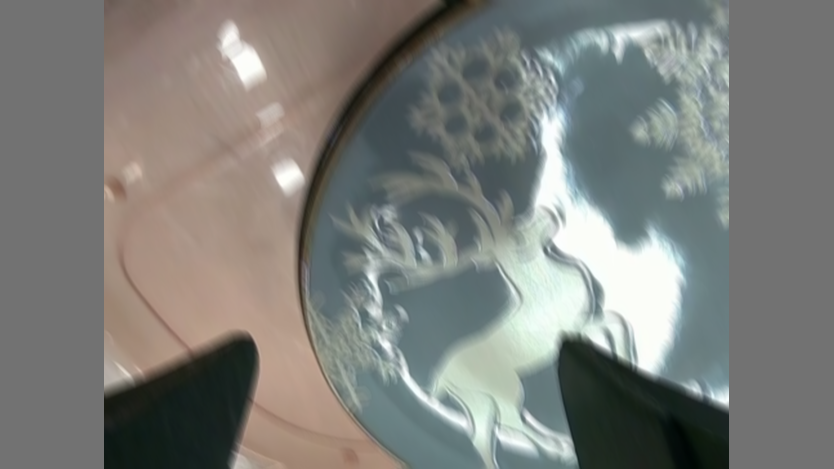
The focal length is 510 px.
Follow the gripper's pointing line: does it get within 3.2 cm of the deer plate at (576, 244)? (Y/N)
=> N.
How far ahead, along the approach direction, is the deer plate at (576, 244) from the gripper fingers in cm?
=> 5
